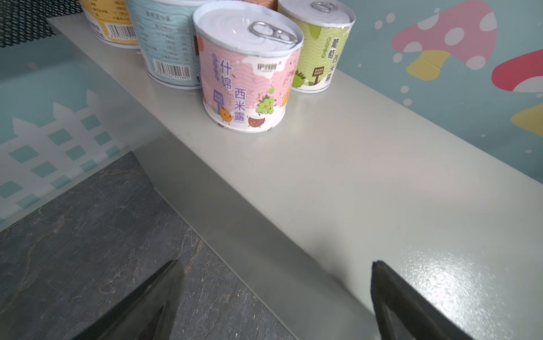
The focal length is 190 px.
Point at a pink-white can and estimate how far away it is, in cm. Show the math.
Pixel: (249, 39)
Edge pixels: (199, 55), (292, 79)
Apparent span = sqrt((292 - 199)^2 + (79 - 55)^2) = 96 px
Actual span: about 6.5 cm
Distance = focal length * actual span / apparent span = 190 * 6.5 / 96 = 12.9 cm
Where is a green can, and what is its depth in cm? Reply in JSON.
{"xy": [325, 20], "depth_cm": 16.1}
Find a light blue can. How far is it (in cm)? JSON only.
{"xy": [163, 24], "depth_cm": 13.5}
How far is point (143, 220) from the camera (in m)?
0.431
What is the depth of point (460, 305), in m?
0.111
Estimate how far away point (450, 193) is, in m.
0.160
